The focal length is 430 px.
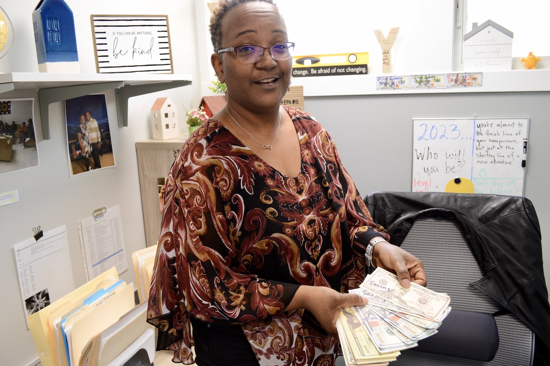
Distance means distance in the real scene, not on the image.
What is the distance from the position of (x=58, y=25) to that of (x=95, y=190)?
72 cm

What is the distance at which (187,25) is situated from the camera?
256cm

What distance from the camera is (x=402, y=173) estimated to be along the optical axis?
97.2 inches

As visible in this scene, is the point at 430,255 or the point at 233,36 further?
the point at 430,255

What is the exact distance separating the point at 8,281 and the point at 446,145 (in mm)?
2127

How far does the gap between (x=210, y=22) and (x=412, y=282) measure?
84 centimetres

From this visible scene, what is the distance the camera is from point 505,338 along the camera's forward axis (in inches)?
50.9

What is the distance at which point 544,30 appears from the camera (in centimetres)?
224

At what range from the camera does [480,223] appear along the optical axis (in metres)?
1.34

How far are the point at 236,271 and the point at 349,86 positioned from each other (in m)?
1.72

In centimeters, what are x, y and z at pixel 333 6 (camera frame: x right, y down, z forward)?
(35, -106, 255)

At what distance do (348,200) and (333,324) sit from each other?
0.37m

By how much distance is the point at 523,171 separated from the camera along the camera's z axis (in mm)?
2246

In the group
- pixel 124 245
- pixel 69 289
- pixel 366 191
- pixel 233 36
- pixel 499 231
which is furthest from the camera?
pixel 366 191

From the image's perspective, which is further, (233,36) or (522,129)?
(522,129)

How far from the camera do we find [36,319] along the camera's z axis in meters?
1.28

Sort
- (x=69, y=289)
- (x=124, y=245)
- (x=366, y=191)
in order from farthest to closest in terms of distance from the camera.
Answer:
(x=366, y=191) > (x=124, y=245) > (x=69, y=289)

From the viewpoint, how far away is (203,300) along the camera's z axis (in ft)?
3.07

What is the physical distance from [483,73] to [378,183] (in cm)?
80

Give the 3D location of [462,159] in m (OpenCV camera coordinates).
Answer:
(1.03, -0.13, 2.34)

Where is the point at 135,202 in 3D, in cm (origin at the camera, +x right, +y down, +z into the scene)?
(-70, 10, 213)

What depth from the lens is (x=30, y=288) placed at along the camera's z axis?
151cm

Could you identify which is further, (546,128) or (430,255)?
(546,128)
